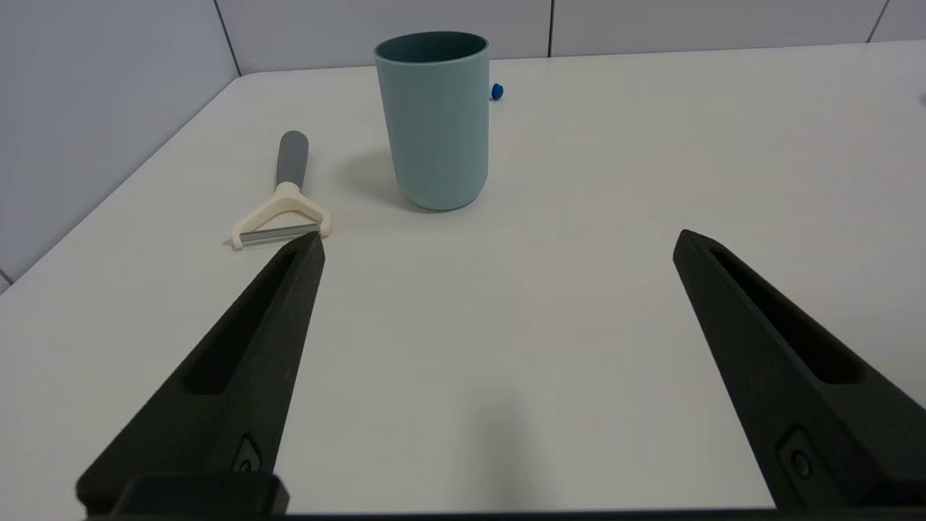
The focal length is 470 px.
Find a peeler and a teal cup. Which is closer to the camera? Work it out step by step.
Peeler: pixel (287, 200), depth ≈ 33.9 cm
Teal cup: pixel (448, 147), depth ≈ 30.0 cm
Comparison: 30.0 < 33.9
Answer: teal cup
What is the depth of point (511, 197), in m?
0.349
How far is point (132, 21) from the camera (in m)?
0.418
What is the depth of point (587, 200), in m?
0.341
